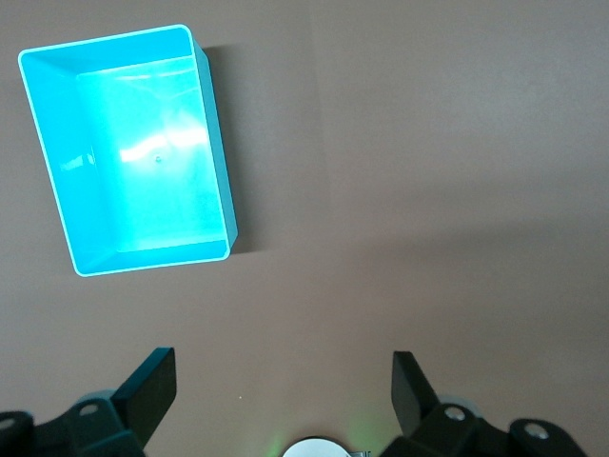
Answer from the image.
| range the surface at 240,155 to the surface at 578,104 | 54.1 centimetres |
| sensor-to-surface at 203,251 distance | 58.9 centimetres |
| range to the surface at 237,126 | 59.7 centimetres |
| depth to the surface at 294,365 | 68.1 centimetres |
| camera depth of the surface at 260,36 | 56.8 centimetres |
